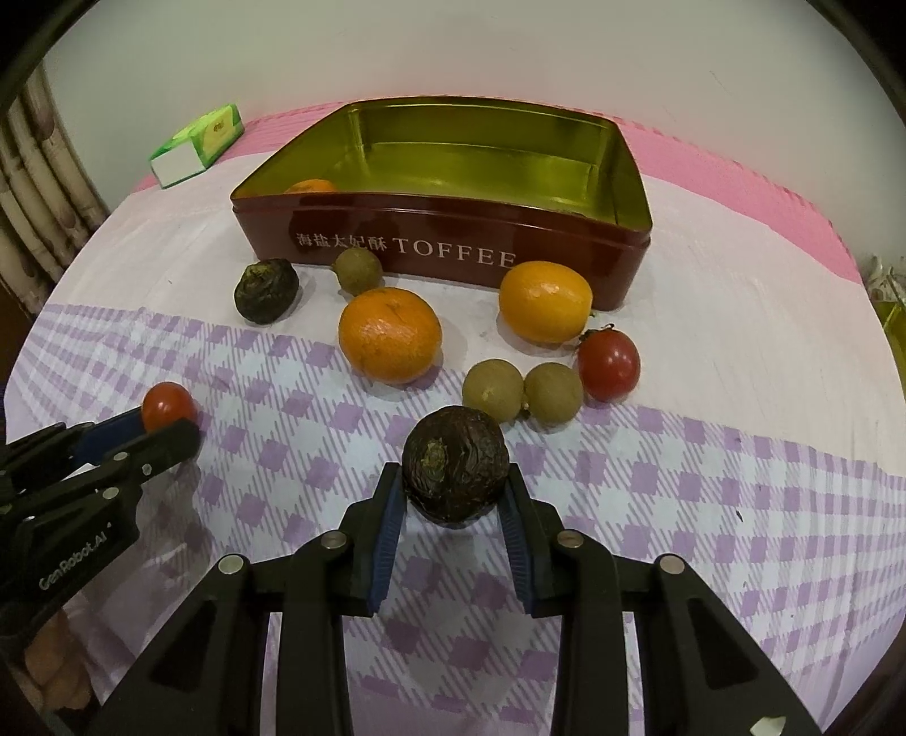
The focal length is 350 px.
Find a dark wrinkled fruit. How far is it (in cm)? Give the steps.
Location: (454, 453)
Edge pixels: (455, 406), (455, 525)
Size in the image = 525 - 406 = 119 px
Physical size ≈ 3.9 cm
Distance = focal length × physical size / size in the image = 350 × 3.9 / 119 = 11.5 cm
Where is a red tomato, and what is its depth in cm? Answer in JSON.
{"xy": [609, 364], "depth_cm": 12.6}
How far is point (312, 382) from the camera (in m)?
0.152
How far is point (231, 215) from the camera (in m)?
0.234
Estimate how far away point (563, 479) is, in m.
0.126
